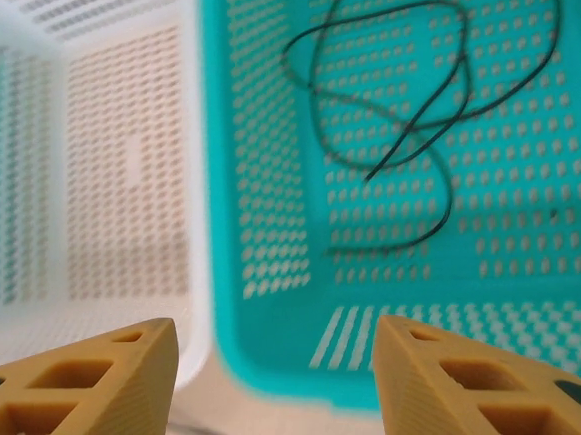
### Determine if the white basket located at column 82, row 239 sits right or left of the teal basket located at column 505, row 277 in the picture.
Left.

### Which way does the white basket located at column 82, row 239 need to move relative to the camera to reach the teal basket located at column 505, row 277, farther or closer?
Closer.

